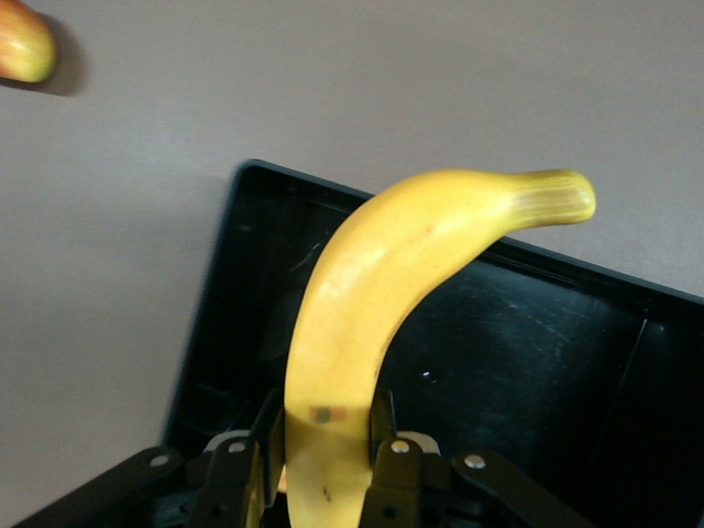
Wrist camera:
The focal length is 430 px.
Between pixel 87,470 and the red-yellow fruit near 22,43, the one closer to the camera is the red-yellow fruit near 22,43.
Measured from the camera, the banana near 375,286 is 0.13 m away.
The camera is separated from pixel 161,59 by 0.35 m.
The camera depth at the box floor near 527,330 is 0.34 m.
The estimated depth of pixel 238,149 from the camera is 0.35 m.
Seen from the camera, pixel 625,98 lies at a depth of 0.32 m.
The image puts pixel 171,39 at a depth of 0.35 m.
